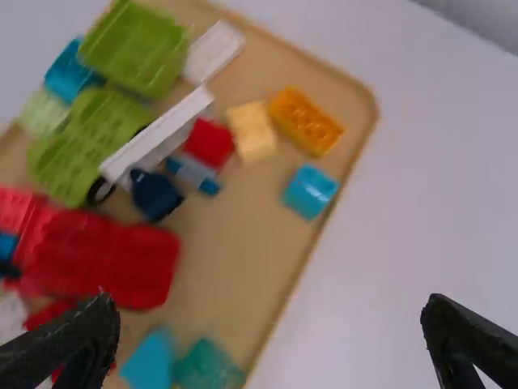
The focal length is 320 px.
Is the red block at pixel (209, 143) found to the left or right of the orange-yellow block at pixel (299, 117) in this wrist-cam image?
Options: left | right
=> left
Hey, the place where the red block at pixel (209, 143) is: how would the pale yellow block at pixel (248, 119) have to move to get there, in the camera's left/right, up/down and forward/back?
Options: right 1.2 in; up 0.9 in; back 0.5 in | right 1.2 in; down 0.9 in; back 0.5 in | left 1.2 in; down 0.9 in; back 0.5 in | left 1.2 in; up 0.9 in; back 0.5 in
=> left 1.2 in; down 0.9 in; back 0.5 in
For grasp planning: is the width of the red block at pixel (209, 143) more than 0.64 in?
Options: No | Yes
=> Yes
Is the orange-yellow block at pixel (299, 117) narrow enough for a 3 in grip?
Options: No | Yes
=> Yes
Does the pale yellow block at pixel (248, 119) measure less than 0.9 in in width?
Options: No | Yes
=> No
